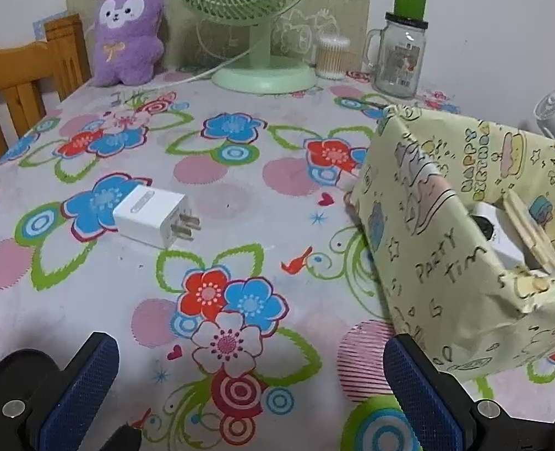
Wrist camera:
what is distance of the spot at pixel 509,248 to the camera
Roughly 20.8cm

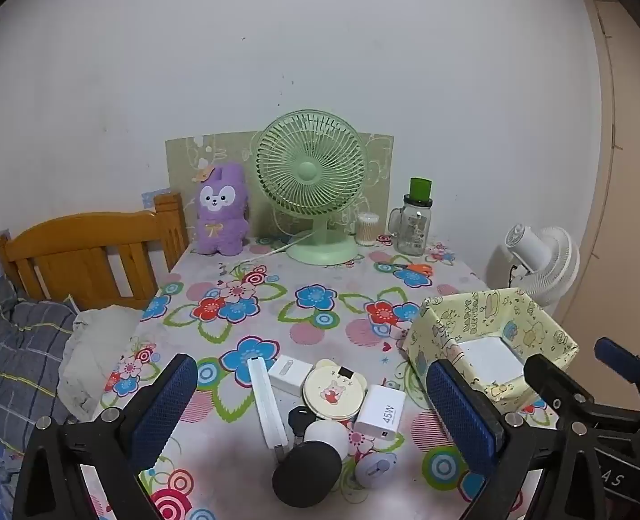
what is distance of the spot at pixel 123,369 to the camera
Roughly 30.4cm

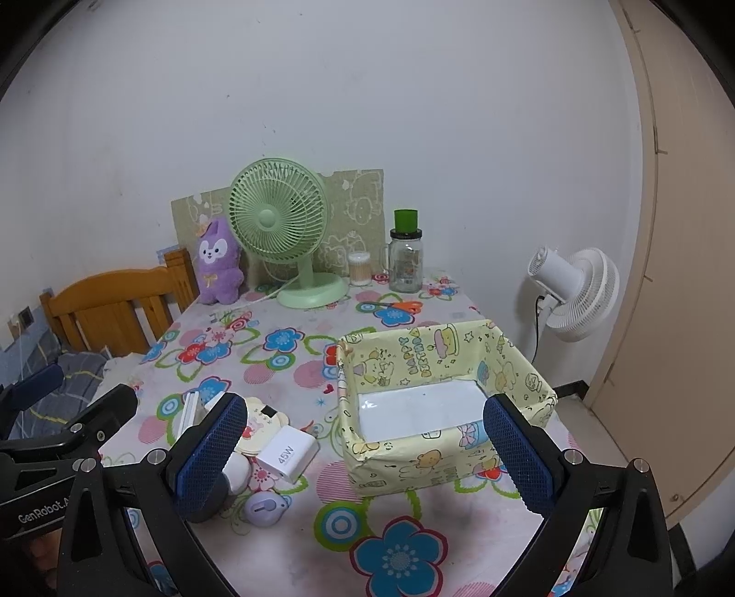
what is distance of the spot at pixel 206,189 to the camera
Roughly 62.1cm

